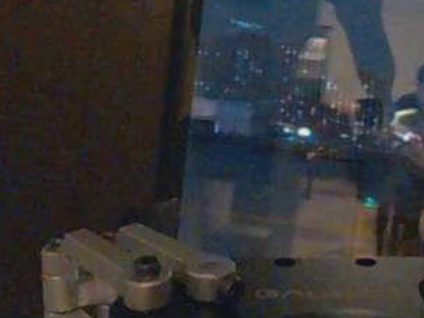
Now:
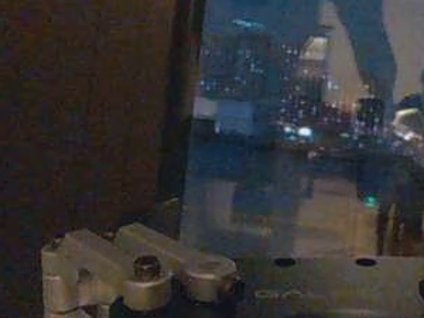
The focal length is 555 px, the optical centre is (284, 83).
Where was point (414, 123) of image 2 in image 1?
[413, 123]
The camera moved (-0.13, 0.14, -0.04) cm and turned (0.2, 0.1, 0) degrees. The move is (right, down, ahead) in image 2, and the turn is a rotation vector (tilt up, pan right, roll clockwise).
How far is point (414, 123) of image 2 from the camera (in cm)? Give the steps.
Match in image 1: (413, 123)
Lens distortion: small
Without the rotation = (413, 123) rotated by (-0.2, -0.1, 0) degrees = (412, 125)
Parallax in x = 412 - 414 = -2 px, too small to triangulate
Depth ~ 21.9 cm
